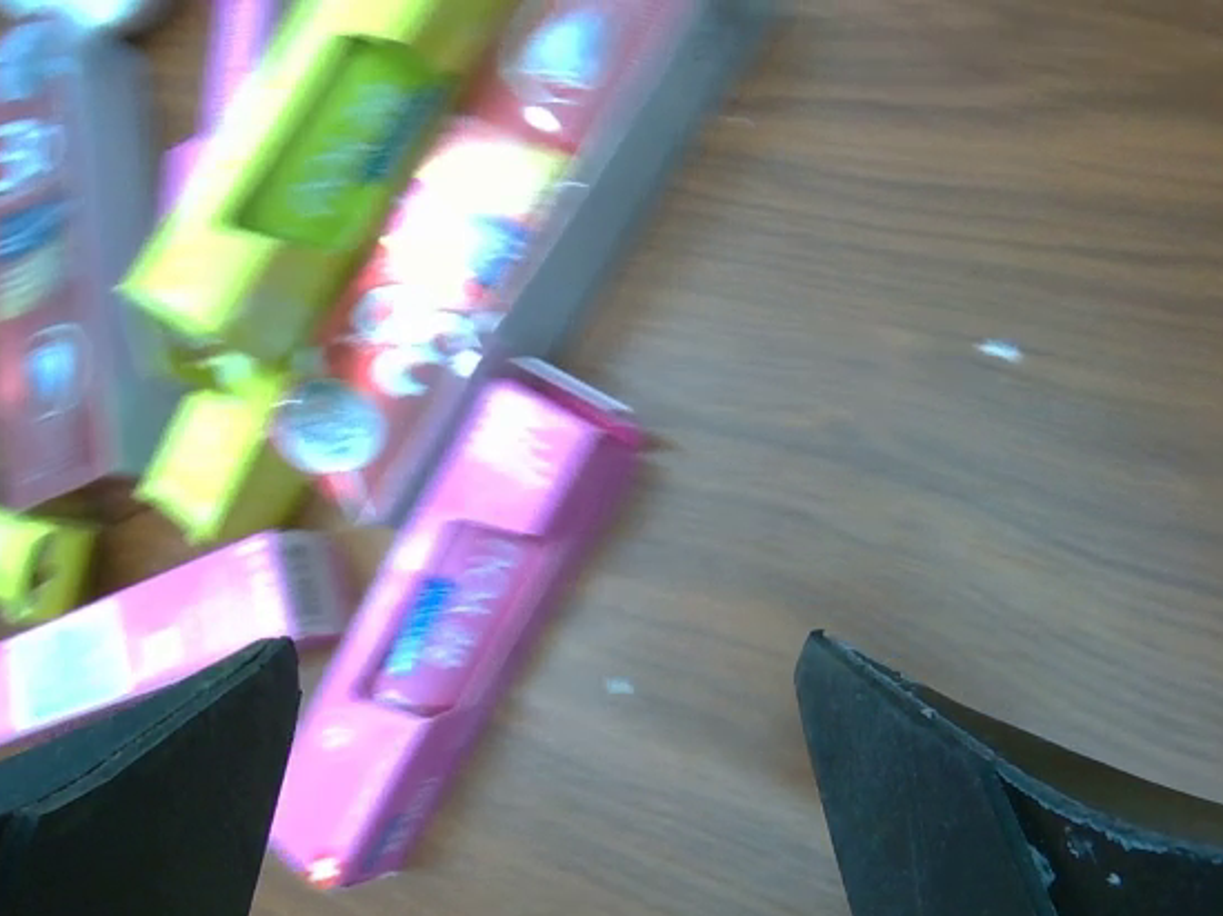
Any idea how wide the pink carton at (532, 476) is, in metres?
0.051 m or so.
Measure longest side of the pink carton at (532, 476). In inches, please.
Looks like 6.5 in.
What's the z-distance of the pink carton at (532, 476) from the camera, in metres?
Maybe 0.245 m.
